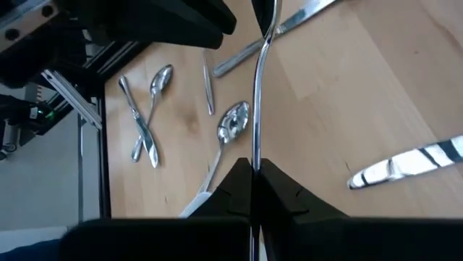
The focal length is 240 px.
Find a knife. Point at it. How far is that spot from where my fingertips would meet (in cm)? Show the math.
Where the fingertips would meet: at (254, 170), depth ≈ 10.9 cm
Knife: at (436, 156), depth ≈ 19.8 cm
Forward = object depth − fingertip depth = 19.8 − 10.9 = 8.9 cm
Right of the fingertips ≈ 16.4 cm
Down from the fingertips ≈ 0.4 cm
Total distance = √(forward² + right² + down²) = √(8.9² + 16.4² + 0.4²) = 18.7 cm
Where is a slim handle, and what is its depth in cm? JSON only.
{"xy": [224, 67], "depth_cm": 34.7}
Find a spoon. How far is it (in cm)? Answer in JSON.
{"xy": [161, 79], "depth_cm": 41.4}
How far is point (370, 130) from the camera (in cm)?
23.1
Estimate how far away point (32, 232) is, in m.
2.039
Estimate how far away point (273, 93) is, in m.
0.297
